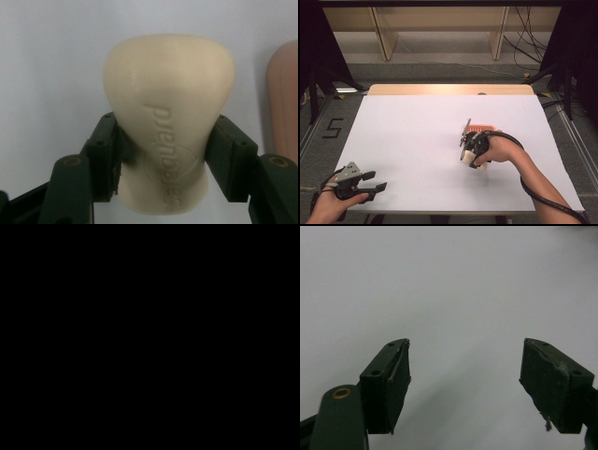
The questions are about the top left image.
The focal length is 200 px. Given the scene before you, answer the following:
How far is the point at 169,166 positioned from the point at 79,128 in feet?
0.263

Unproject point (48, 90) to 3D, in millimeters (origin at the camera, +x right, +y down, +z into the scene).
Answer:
(-69, -14, 136)

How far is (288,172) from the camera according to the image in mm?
63

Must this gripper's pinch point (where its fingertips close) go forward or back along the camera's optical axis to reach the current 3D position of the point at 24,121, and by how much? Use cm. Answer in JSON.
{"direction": "forward", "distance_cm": 2.6}

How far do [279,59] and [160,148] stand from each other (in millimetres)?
98

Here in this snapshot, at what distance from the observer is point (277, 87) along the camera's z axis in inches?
4.82

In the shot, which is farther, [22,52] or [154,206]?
[22,52]

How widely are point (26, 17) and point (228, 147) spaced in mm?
143

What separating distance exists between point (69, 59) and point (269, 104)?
0.136 meters

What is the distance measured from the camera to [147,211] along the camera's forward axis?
92mm

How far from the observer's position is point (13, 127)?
5.51 inches

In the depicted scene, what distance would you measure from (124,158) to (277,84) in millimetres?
101

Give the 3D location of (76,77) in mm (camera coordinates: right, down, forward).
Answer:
(-48, -23, 134)

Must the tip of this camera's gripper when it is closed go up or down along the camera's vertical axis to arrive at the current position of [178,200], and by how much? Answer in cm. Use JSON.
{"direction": "down", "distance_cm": 3.2}

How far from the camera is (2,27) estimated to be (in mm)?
130

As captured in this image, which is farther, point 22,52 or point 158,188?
point 22,52

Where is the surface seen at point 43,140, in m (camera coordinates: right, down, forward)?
(-0.075, 0.020, 0.141)

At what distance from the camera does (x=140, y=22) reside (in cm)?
12.9

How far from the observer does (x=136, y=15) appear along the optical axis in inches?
5.05

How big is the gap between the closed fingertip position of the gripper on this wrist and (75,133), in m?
0.063

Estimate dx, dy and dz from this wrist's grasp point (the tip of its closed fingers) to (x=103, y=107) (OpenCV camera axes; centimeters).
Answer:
(-3.6, -0.9, 2.5)

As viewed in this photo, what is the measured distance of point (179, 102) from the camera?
0.072 meters

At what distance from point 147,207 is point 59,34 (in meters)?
0.117

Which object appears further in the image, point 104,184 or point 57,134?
point 57,134

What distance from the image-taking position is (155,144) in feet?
0.259
